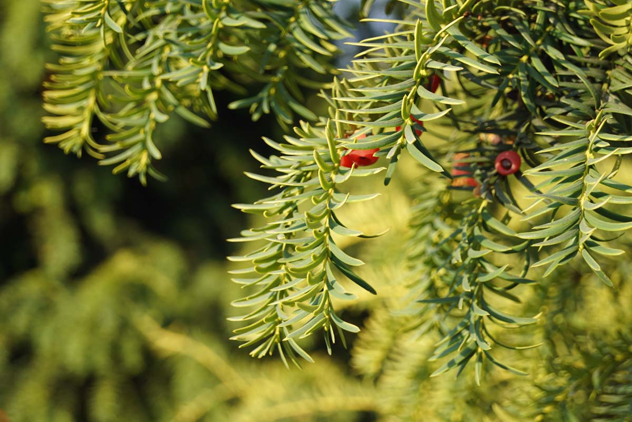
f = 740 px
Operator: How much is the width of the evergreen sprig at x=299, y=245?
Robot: about 5.0 cm
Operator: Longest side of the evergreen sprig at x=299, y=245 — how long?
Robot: about 9.0 cm
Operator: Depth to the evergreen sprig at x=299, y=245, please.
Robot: about 28.4 cm
